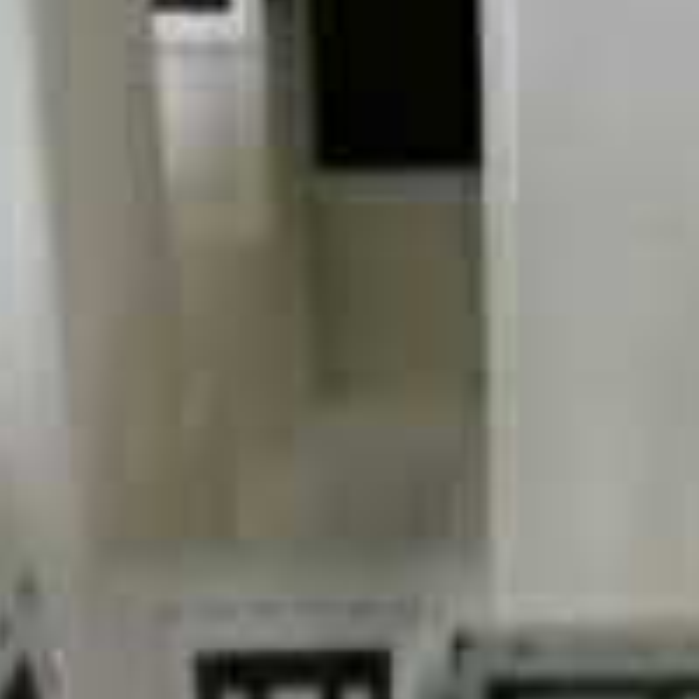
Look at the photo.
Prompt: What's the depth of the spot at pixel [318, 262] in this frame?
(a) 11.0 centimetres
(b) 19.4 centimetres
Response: b

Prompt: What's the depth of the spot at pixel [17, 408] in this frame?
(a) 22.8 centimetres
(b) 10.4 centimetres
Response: b

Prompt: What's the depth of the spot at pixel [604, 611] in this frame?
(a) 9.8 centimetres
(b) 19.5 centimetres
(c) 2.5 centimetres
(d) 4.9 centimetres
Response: a

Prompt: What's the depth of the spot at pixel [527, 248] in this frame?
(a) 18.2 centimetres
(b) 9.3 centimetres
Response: b

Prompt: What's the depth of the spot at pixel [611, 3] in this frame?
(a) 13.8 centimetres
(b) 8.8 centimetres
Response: b

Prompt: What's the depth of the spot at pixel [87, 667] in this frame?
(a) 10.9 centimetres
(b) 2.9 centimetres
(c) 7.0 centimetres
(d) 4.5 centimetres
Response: a

